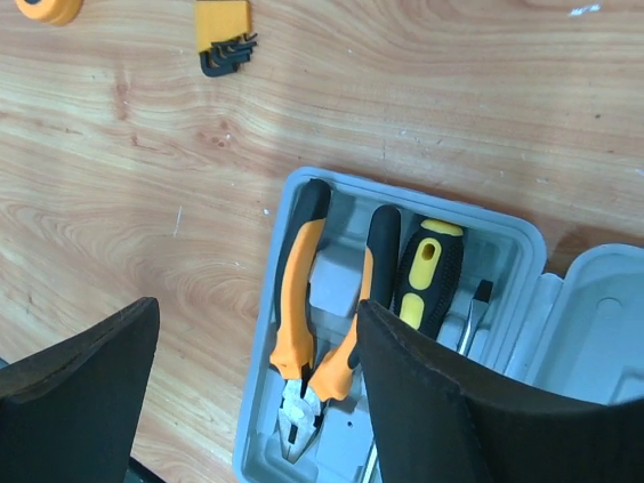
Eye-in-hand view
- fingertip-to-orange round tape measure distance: 28 cm.
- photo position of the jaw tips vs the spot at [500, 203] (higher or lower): Lower.
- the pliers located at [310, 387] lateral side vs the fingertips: Right.
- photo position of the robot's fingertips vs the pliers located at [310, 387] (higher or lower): Higher.
